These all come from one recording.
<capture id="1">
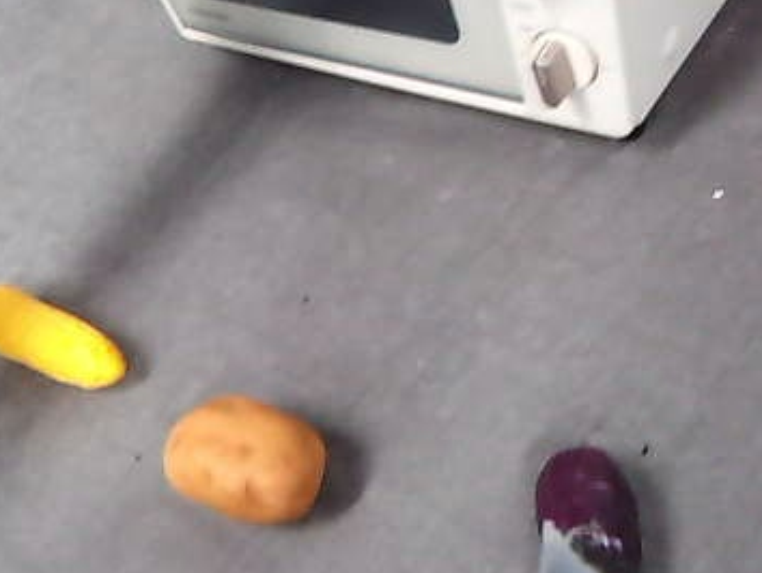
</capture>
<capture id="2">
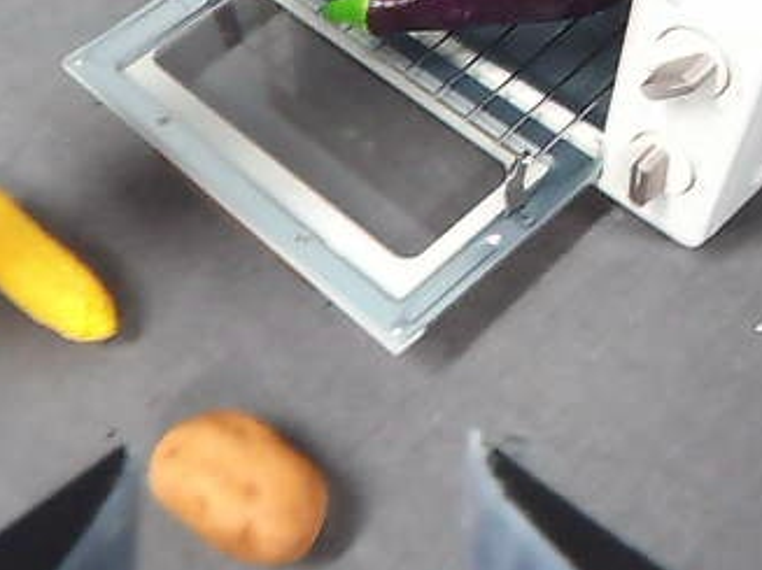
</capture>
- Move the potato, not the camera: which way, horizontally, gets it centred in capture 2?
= right
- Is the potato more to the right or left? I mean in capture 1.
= left
